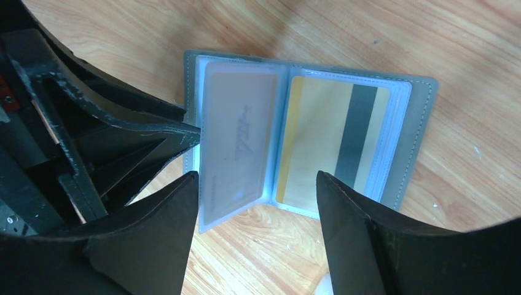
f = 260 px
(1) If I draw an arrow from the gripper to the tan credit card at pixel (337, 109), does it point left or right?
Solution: right
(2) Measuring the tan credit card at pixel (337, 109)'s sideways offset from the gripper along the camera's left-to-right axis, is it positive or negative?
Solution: positive
